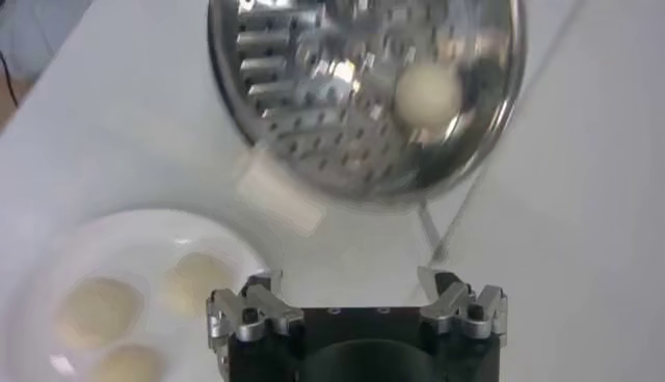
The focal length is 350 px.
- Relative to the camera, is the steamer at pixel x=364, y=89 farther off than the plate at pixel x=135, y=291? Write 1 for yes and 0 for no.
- 0
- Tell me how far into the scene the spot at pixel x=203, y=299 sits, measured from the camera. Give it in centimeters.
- ~46.1 centimeters
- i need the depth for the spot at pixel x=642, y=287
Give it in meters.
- ~0.803 meters
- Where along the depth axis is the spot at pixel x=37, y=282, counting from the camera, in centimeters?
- ~39.1 centimeters
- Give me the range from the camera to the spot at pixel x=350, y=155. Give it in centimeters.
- ~38.0 centimeters
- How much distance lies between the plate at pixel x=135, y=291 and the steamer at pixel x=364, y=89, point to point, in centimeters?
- ~37.2 centimeters
